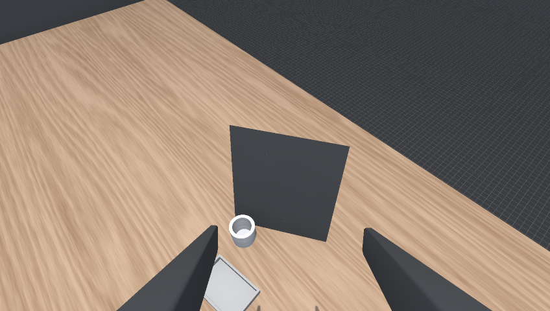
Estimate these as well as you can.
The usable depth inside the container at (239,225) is 3 cm.
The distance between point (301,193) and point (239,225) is 12 cm.
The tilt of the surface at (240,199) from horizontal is 79°.
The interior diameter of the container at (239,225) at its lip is 3 cm.
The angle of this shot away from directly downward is 40°.
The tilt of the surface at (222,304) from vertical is 90°.
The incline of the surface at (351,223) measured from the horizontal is 0°.
